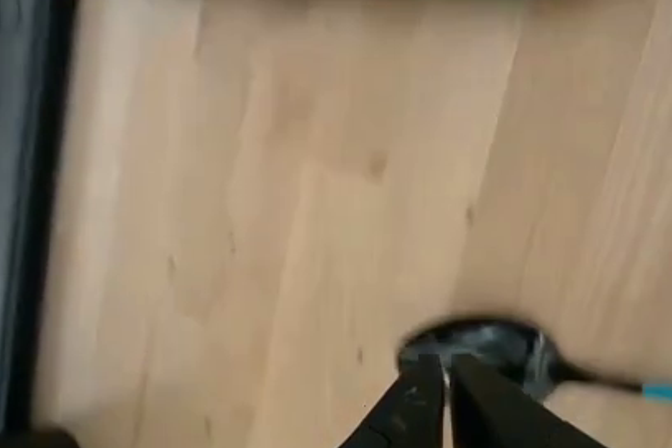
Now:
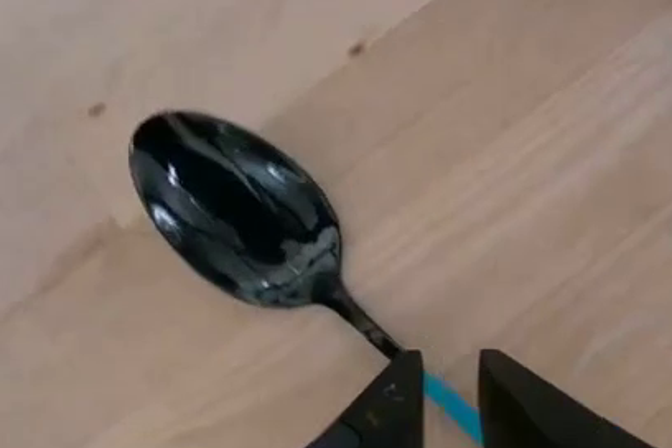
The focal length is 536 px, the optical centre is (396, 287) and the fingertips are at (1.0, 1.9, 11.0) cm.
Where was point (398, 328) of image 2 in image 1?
[622, 371]
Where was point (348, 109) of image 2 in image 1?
[492, 250]
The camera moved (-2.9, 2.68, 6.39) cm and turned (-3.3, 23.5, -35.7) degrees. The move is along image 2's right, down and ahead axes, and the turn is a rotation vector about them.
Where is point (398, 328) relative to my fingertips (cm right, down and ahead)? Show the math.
Match in image 1: (622, 371)
Lens distortion: small
Corrected for the turn = (622, 371) rotated by (3.3, -23.5, 35.7) degrees = (328, 381)
Disparity in x = 328 - 398 = -70 px
Pixels from centre = 328 - 396 = -68 px
Depth = (focal length × move right - pixels from centre × move ahead) / disparity = (536 × (-2.9) - (-68) × 6.39) / (-70) = (-1554.4 - (-434.52)) / (-70) = -1119.88 / (-70) = 16.0 cm
Right of the camera = (x - centre x) × depth / focal length = (398 - 396) × 16.0 / 536 = 0.1 cm
Down from the camera = (y - centre y) × depth / focal length = (328 - 287) × 16.0 / 536 = 1.2 cm
Offset = (right, down, depth) - fingertips = (0.1, 1.2, 16.0) - (1.0, 1.9, 11.0) = (-0.9, -0.7, 5.0) cm
Would the fingertips close on that exact spot? no
